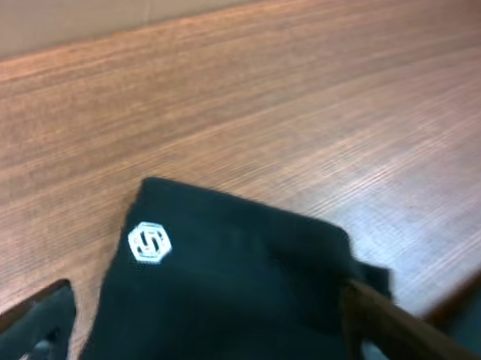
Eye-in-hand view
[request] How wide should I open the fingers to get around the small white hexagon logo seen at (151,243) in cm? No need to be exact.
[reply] 2
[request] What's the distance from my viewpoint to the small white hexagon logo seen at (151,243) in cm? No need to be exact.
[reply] 16
